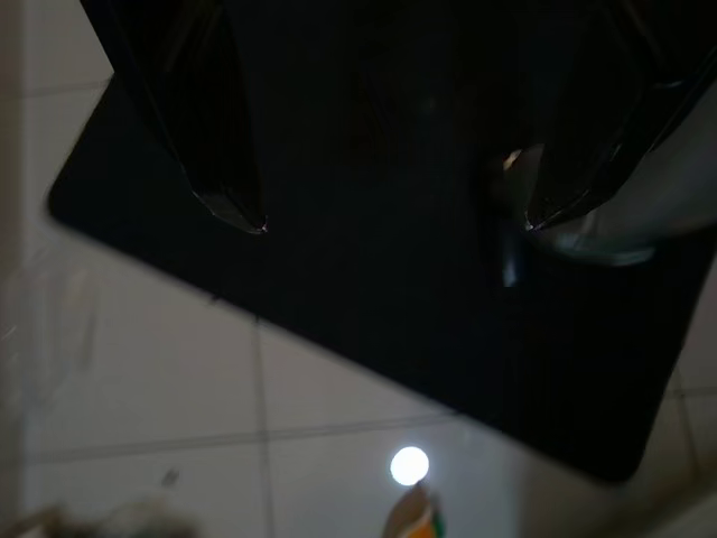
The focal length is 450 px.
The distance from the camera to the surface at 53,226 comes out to 69.0cm.
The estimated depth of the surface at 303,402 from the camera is 64.5cm.
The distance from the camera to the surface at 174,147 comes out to 7.3cm.
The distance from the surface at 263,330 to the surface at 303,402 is 12.0cm.
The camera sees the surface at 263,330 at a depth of 65.8cm.
